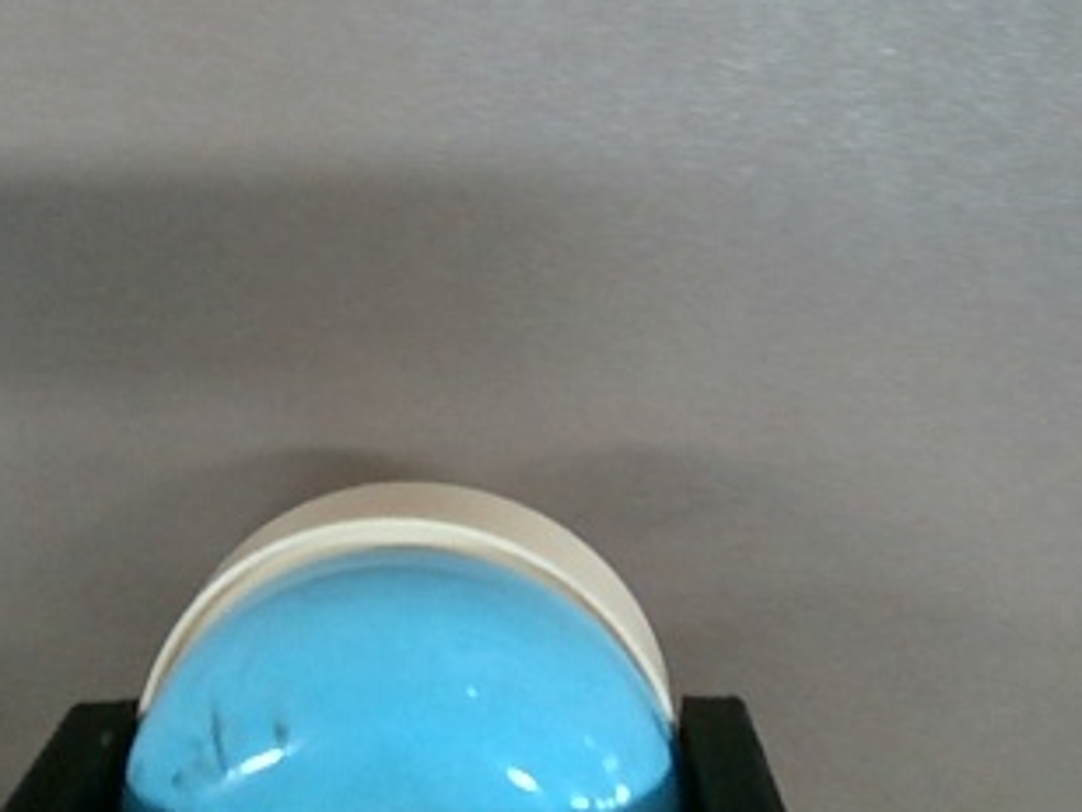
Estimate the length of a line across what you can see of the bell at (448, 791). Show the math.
Real size: about 5.5 cm
Opposite edges: (127, 791), (681, 791)
Apparent size = 681 - 127 = 554 px
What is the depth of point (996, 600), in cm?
19.4
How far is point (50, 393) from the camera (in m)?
0.192
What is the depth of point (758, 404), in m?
0.191
